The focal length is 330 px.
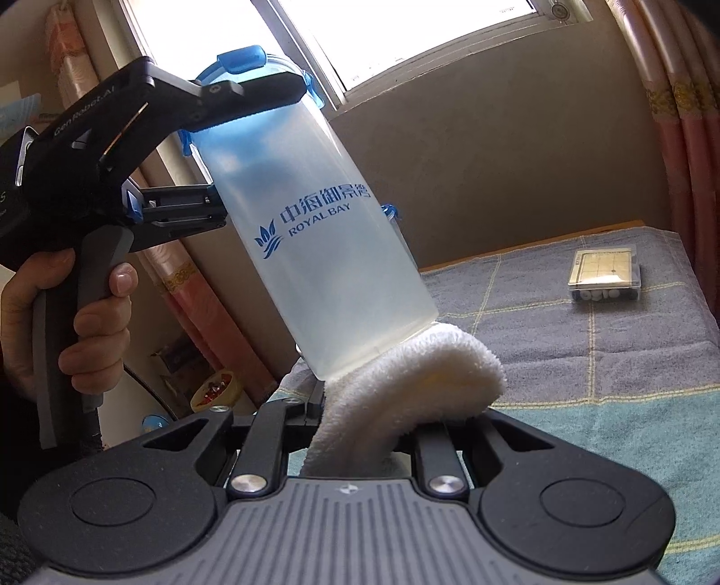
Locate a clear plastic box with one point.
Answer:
[605,274]

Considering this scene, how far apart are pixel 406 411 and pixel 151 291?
1.785 meters

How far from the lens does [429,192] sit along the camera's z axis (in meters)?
0.750

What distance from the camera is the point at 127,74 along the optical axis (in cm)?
7.9

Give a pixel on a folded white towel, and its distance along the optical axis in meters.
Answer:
[418, 373], 0.082 meters

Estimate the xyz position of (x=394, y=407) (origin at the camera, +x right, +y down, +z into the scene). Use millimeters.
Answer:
(12, 25, 82)

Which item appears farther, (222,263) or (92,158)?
(222,263)

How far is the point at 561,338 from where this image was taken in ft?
0.986

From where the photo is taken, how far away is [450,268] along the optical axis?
57.2 centimetres

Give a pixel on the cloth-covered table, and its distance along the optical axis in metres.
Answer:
[585, 360], 0.258 metres

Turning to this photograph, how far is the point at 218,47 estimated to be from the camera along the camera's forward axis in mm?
851

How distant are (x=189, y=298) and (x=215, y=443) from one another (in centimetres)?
141.2

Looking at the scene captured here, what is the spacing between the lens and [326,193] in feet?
0.442

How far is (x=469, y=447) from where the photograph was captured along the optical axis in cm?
8.1

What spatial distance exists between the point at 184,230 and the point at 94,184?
0.298ft

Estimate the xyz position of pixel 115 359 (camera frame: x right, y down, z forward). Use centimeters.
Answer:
(-11.9, 2.5, 14.0)

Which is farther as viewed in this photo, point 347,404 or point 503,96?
point 503,96

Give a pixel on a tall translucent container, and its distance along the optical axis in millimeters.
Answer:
(324, 243), 133 millimeters

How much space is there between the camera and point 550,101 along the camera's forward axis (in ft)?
1.616

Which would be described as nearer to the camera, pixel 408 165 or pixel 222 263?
pixel 408 165

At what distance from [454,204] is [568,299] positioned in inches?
18.12
